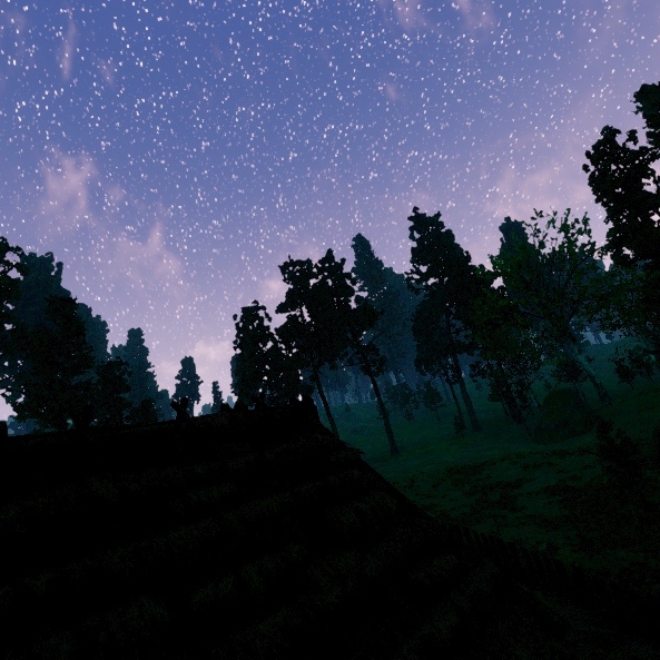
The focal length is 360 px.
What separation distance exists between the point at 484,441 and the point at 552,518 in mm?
40593

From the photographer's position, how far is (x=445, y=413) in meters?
79.0

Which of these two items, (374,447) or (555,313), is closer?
(555,313)

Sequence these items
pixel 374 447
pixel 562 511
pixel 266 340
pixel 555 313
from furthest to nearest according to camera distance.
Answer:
pixel 374 447
pixel 266 340
pixel 555 313
pixel 562 511

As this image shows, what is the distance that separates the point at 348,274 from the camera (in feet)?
210

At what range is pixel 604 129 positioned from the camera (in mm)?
34987

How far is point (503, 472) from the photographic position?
29199mm

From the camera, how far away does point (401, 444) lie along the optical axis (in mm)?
63261

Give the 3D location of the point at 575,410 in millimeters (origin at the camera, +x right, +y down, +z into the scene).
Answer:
(25863, 8419, 37674)

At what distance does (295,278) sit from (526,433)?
4312 cm

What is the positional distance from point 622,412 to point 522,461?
42.1 feet

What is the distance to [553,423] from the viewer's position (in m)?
38.1

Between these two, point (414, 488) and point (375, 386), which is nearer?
point (414, 488)

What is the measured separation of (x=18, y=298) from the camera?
5399 centimetres

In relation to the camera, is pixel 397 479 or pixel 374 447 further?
pixel 374 447

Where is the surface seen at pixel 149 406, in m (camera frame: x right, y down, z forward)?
(-27.08, 11.48, 52.91)

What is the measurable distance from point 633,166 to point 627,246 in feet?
23.5

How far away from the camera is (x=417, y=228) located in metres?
69.9

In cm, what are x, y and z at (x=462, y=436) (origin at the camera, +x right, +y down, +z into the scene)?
(2181, 1760, 5876)

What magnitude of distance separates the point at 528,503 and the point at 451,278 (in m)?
50.5

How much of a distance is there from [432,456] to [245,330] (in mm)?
34430

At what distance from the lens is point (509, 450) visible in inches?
1470

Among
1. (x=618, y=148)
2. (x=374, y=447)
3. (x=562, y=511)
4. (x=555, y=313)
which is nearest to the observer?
(x=562, y=511)
